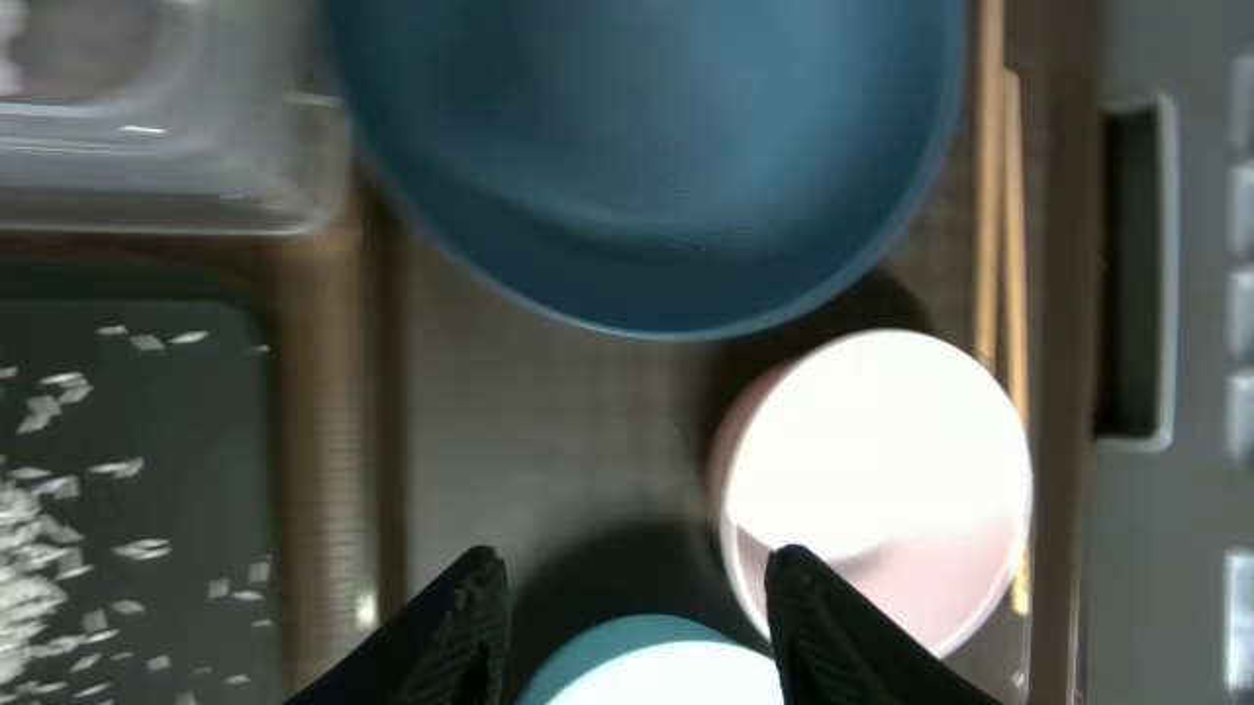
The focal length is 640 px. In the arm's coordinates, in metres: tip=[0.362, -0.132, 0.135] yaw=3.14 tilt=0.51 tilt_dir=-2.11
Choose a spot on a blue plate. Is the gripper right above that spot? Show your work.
Blue plate: pixel (663, 157)
Where the gripper would land: (520, 435)
Error right in the image ≈ 0.052 m
Error up in the image ≈ 0.105 m
Image right, in the arm's axes = (cos(yaw), sin(yaw)) = (cos(3.14), sin(3.14)) = (-1.000, 0.002)
Image up, in the arm's axes = (-sin(yaw), cos(yaw)) = (-0.002, -1.000)
Move = error right × image right + error up × image up = 0.052 × (-1.000, 0.002) + 0.105 × (-0.002, -1.000) = (-0.052, -0.105) m
Target = tip + move = (0.362, -0.132) + (-0.052, -0.105) = (0.310, -0.237) m
Length of the move = √((-0.052)² + (-0.105)²) = 0.117 m
Lined up (within 0.02 m)? 0.117 ≥ 0.02, so no
